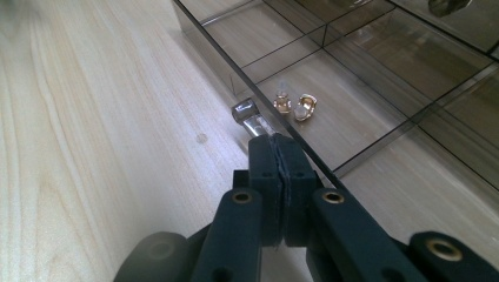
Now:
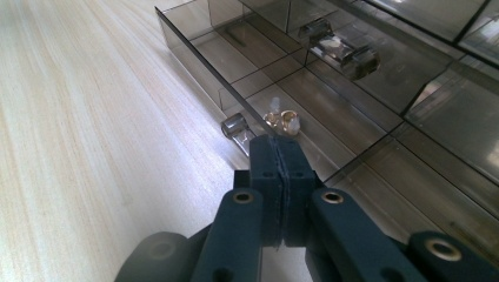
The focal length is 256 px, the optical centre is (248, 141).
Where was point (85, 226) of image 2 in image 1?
[167, 157]
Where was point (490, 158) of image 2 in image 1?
out of view
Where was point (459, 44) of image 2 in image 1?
on the gripper
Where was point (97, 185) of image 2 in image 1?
[173, 123]
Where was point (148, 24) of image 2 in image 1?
out of view
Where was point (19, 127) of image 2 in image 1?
[96, 74]
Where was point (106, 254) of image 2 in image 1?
[190, 181]
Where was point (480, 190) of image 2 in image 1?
out of view
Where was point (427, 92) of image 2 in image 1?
out of view
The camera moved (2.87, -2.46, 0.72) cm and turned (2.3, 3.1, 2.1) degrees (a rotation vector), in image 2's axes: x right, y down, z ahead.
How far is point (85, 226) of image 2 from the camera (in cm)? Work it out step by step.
Match in image 1: (167, 157)
Lens distortion: small
With the camera's turn undone = (167, 157) rotated by (-2.3, -3.1, -2.1) degrees = (152, 171)
Disparity in x = 152 - 85 = 67 px
Pixels from centre = 152 - 248 = -96 px
Depth = (focal length * move right - pixels from centre * move ahead) / disparity = (256 * 2.87 - (-96) * 0.72) / 67 = (734.72 - (-69.12)) / 67 = 803.84 / 67 = 12.0 cm
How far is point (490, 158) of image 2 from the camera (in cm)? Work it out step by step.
Match in image 1: out of view, so can't triangulate
Estimated depth: about 8.3 cm
